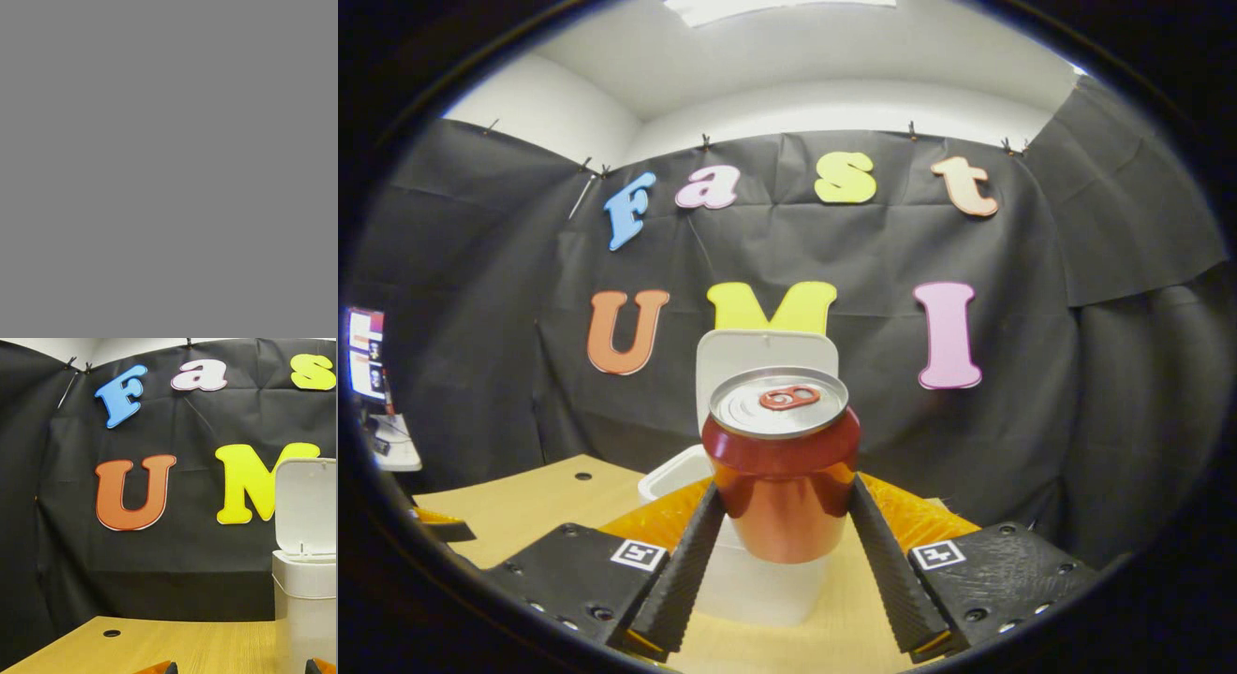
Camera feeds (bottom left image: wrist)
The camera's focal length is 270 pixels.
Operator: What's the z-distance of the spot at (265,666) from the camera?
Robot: It's roughly 412 millimetres from the lens.
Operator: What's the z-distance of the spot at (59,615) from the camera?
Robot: It's roughly 883 millimetres from the lens.
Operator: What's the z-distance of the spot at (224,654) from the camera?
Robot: It's roughly 489 millimetres from the lens.
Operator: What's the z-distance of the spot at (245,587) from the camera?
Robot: It's roughly 713 millimetres from the lens.
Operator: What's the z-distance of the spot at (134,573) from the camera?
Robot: It's roughly 826 millimetres from the lens.
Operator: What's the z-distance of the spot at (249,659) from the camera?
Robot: It's roughly 453 millimetres from the lens.
